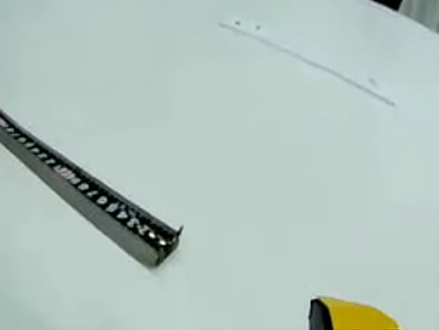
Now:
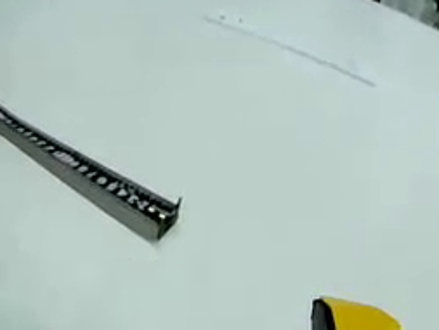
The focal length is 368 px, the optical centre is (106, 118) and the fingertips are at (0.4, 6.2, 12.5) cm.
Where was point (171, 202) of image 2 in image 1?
[172, 228]
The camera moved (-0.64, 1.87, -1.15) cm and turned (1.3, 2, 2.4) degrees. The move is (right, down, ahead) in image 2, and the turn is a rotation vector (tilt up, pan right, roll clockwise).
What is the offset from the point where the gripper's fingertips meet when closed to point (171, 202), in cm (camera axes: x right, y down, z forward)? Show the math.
Same point in image 1: (172, 228)
Lens distortion: too large to triangulate
Depth ≈ 25.2 cm
Right of the camera ≈ 4.6 cm
Down from the camera ≈ 5.9 cm
Offset = (right, down, depth) - fingertips = (4.6, 5.9, 25.2) - (0.4, 6.2, 12.5) = (4.2, -0.3, 12.7) cm
Would the fingertips close on that exact spot? no
